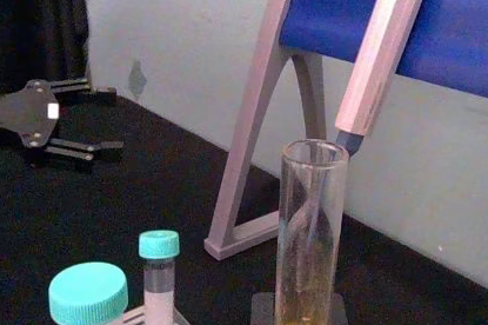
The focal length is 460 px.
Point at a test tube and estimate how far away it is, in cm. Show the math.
Location: (316, 196)
Edge pixels: (277, 268), (334, 272)
Apparent size = sqrt((334 - 277)^2 + (272 - 268)^2) = 57 px
Actual size ≈ 1.5 cm
Distance from the camera = focal length * actual size / apparent size = 460 * 1.5 / 57 = 12.1 cm
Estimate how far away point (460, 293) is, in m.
0.423
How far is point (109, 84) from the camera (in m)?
0.943
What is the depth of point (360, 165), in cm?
51.9
